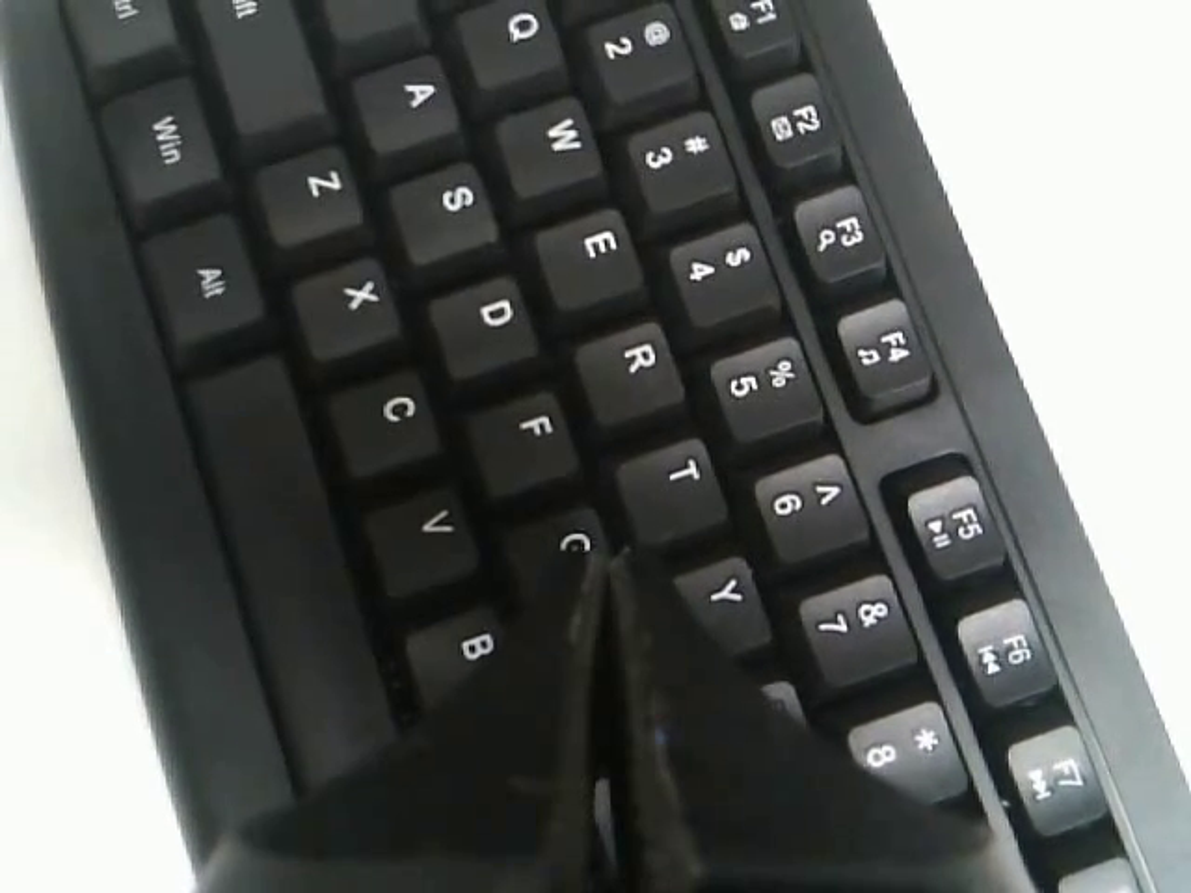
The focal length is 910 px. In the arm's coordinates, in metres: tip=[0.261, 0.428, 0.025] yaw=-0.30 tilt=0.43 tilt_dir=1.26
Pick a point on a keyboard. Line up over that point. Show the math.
Keyboard: pixel (443, 293)
Spot straight below the gripper: (602, 647)
Error right in the image ≈ -0.024 m
Error up in the image ≈ 0.052 m
Image right, in the arm's axes = (cos(yaw), sin(yaw)) = (cos(-0.30), sin(-0.30)) = (0.955, -0.296)
Image up, in the arm's axes = (-sin(yaw), cos(yaw)) = (0.296, 0.955)
Move = error right · image right + error up · image up = -0.024 · (0.955, -0.296) + 0.052 · (0.296, 0.955) = (-0.008, 0.057) m
Goal = tip + move = (0.261, 0.428) + (-0.008, 0.057) = (0.253, 0.485) m
Distance to move = √((-0.008)² + 0.057²) = 0.058 m
Already lined up (within 0.02 m)? 0.058 ≥ 0.02, so no
